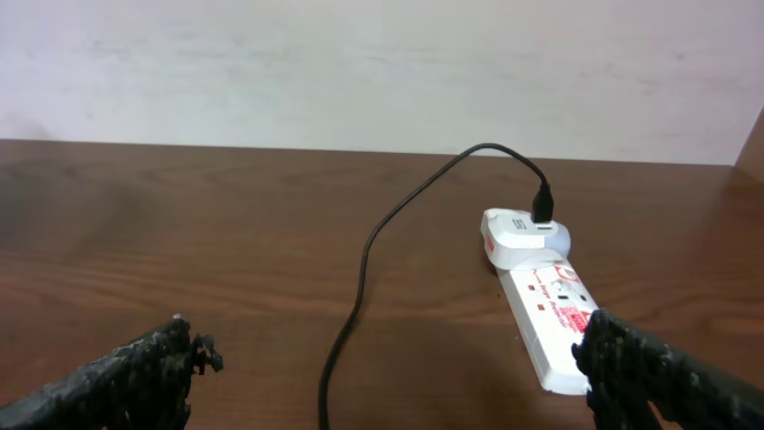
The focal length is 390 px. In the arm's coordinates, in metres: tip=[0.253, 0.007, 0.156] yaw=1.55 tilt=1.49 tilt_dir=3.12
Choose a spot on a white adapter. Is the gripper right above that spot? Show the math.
White adapter: at (553, 305)
Spot straight below the gripper: below the picture
Gap right in the picture ≈ 0.140 m
Gap up in the picture ≈ 0.169 m
Picture right, in the arm's axes = (cos(yaw), sin(yaw)) = (cos(1.55), sin(1.55)) = (0.021, 1.000)
Picture up, in the arm's axes = (-sin(yaw), cos(yaw)) = (-1.000, 0.021)
Move = gap right · picture right + gap up · picture up = 0.140 · (0.021, 1.000) + 0.169 · (-1.000, 0.021) = (-0.166, 0.144) m
Target = tip + move = (0.253, 0.007) + (-0.166, 0.144) = (0.087, 0.151) m
Length of the move = √((-0.166)² + 0.144²) = 0.220 m
Lined up (within 0.02 m)? 0.220 ≥ 0.02, so no
